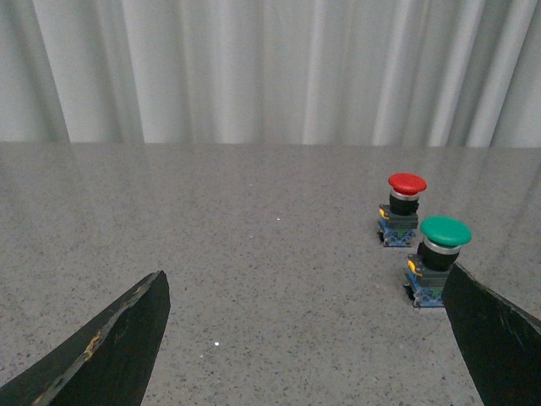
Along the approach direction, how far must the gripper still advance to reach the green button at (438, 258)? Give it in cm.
13.8 cm
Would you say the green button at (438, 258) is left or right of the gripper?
right
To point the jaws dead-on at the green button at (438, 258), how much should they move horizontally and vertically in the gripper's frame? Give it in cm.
right: 12.8 cm; down: 10.2 cm
